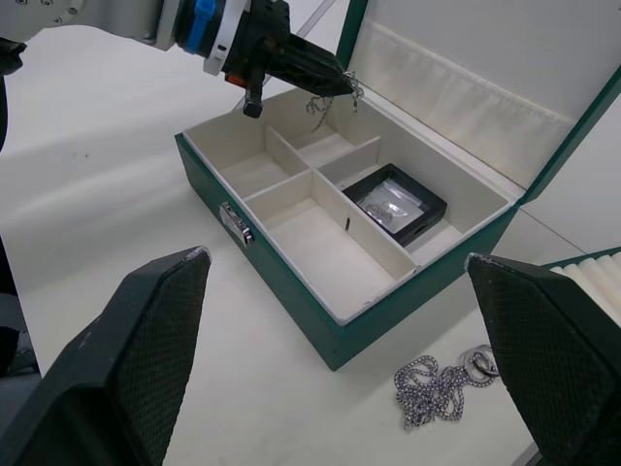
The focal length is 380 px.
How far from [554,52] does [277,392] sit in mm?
285

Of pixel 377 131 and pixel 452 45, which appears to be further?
pixel 377 131

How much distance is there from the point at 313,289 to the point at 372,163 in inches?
7.35

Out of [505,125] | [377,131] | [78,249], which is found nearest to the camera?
[505,125]

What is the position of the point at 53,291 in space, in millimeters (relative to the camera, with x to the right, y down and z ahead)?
(-199, 46, 289)

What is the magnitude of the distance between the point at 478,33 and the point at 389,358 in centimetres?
24.6

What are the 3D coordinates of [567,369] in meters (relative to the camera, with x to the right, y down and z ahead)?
(0.045, 0.024, 0.066)

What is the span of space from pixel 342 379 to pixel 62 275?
9.16 inches

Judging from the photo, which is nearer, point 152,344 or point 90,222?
point 152,344

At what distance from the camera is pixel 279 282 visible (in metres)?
0.260

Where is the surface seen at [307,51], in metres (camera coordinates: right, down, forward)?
(-0.003, -0.133, 0.280)

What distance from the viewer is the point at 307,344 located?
0.266 metres

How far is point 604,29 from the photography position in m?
0.219

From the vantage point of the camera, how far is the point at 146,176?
371 mm

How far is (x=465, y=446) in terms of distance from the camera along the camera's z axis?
0.740 ft

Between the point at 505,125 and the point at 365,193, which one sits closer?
the point at 505,125

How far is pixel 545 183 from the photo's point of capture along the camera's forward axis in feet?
0.888

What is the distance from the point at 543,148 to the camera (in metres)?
0.266

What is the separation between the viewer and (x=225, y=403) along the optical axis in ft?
0.789

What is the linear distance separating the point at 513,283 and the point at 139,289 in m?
0.077

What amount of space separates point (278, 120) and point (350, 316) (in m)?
0.231

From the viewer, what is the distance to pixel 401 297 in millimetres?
235

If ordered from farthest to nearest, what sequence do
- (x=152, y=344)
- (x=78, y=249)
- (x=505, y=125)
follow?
(x=78, y=249) → (x=505, y=125) → (x=152, y=344)
